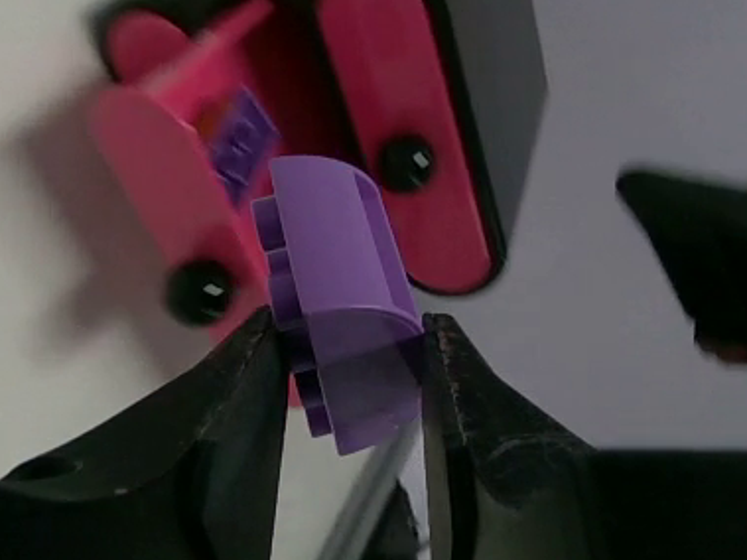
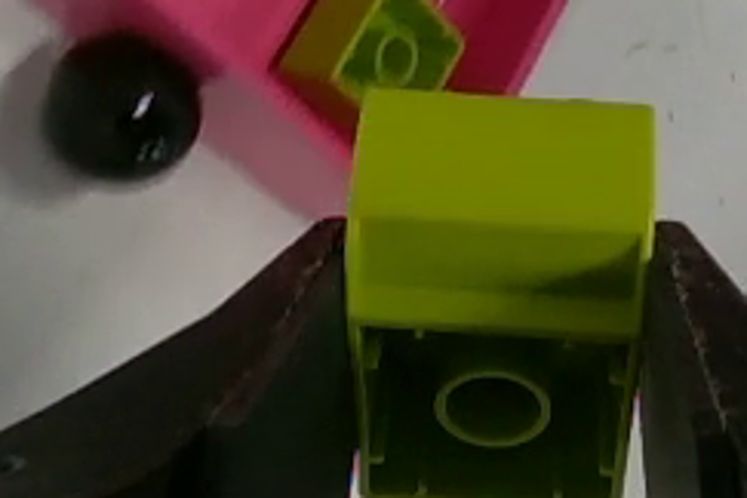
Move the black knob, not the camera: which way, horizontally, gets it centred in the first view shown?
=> Right.
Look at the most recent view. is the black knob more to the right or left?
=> Left.
